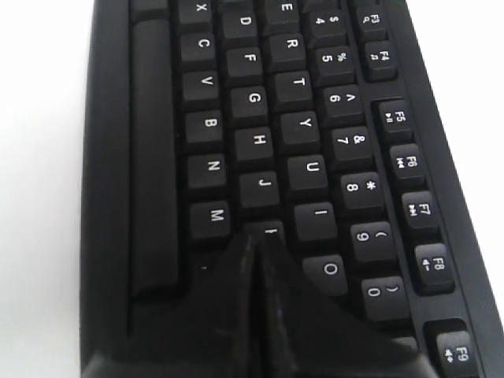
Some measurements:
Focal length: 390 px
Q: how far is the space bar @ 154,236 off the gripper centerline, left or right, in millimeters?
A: Left by 36 mm.
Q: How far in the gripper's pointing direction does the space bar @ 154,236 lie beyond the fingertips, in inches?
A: About 0.9 in.
